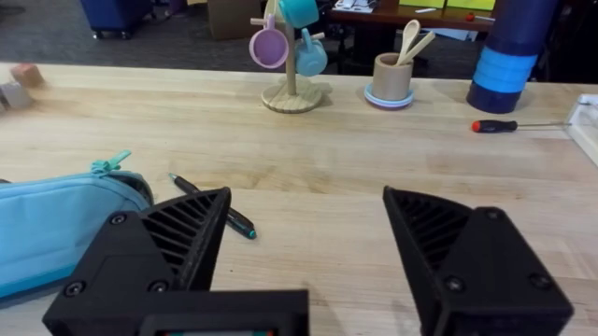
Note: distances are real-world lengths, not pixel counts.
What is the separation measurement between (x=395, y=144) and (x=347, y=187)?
0.114m

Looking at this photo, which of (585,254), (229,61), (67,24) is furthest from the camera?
(67,24)

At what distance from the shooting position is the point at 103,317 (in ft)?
0.317

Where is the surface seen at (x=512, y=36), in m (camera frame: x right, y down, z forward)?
(0.285, -0.173, 0.465)

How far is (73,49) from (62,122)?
3.141 meters

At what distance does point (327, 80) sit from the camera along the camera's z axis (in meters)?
0.622

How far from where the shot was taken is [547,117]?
0.528 meters

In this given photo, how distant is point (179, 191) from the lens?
403 mm

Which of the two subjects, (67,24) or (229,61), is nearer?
(229,61)

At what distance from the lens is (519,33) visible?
0.458 metres

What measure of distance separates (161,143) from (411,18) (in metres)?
1.072

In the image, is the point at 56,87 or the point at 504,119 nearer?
the point at 504,119

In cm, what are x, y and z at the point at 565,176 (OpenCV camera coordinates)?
(32.6, 1.7, 42.3)

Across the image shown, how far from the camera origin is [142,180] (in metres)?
0.324

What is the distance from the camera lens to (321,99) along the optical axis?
57.1 centimetres

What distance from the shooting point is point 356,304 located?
29.8 cm

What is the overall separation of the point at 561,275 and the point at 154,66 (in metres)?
2.938

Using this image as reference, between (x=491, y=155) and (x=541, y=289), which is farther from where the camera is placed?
(x=491, y=155)

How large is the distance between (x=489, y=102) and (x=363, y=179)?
0.267m

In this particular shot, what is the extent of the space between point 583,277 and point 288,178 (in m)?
0.309

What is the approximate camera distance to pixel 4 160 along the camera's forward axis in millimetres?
448

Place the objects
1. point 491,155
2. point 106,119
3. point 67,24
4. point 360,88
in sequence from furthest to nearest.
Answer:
point 67,24, point 360,88, point 106,119, point 491,155

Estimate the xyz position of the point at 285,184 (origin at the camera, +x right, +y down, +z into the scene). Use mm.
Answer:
(-21, 26, 413)
